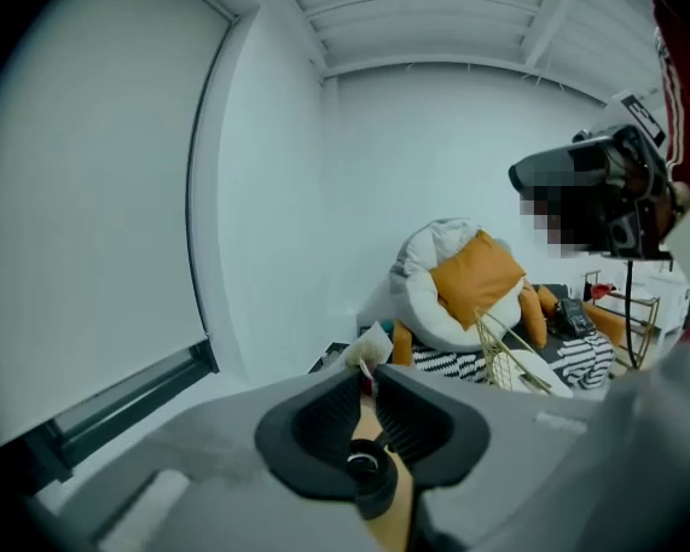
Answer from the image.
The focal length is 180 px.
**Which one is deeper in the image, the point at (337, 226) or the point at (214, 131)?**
My answer is the point at (337, 226).

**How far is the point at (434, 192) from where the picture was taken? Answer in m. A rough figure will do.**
1.3m.

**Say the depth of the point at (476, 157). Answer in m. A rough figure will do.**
I'd estimate 1.1m.

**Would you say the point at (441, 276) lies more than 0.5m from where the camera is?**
yes

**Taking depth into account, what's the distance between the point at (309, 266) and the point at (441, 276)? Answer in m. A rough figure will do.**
~0.9m

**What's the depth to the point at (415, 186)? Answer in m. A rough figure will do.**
The point at (415, 186) sits about 1.3m away.

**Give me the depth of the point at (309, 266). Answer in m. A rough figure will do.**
Maybe 1.3m.

